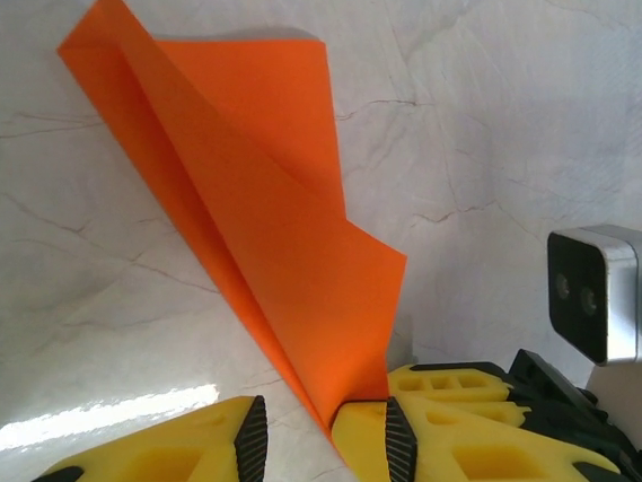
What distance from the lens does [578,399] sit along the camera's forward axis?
159mm

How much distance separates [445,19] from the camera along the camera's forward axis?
0.18 metres

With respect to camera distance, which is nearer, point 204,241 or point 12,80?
point 12,80

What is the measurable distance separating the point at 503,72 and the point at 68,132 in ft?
0.65

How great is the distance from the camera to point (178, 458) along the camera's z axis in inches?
2.71

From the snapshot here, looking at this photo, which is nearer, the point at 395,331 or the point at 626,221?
the point at 395,331

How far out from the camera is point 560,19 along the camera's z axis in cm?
25.2

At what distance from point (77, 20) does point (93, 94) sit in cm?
1.5

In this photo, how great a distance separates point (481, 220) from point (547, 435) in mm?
114

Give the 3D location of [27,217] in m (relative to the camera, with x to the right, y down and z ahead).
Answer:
(-0.064, -0.005, 0.096)

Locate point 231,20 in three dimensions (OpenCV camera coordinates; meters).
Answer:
(-0.024, -0.060, 0.122)

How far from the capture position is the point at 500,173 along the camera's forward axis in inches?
9.07

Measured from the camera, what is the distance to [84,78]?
3.93 inches

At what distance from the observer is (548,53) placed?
248 millimetres

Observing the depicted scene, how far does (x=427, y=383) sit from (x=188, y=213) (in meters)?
0.11

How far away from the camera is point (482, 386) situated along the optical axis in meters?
0.17

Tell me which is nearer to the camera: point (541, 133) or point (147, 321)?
point (147, 321)
